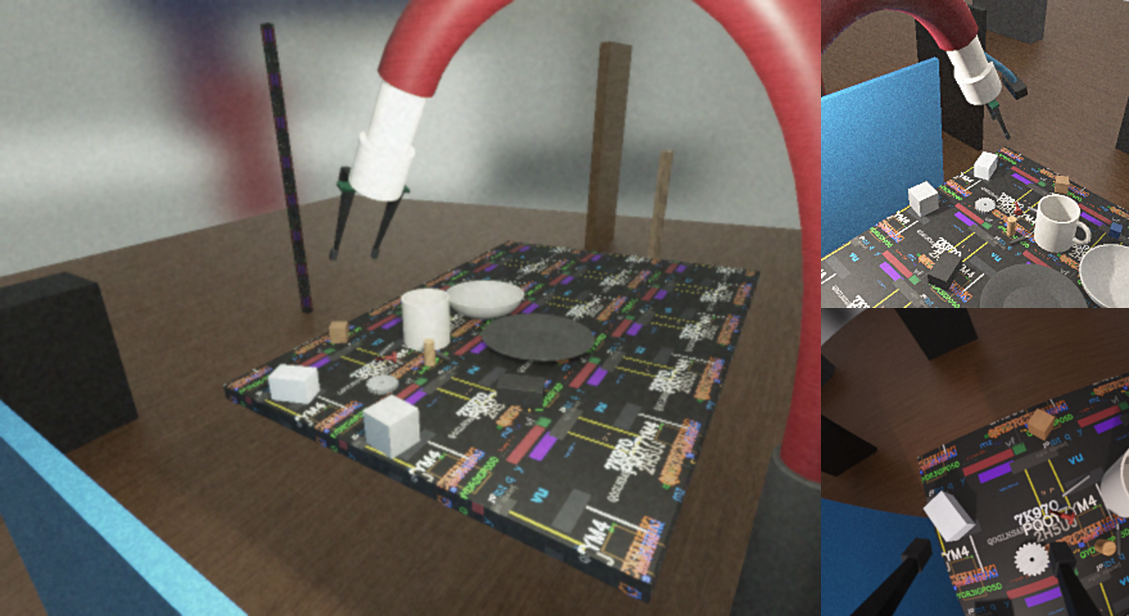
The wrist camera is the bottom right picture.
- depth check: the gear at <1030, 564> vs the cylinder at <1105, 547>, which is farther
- the gear
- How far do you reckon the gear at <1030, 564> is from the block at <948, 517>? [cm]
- 13.9 cm
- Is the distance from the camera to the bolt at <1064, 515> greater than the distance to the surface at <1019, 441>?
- no
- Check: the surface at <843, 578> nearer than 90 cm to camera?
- yes
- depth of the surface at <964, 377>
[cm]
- 134.0 cm
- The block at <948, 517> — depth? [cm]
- 29.2 cm
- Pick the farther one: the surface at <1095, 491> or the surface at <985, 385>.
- the surface at <985, 385>
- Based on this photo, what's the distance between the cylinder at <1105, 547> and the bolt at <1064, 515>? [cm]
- 7.8 cm
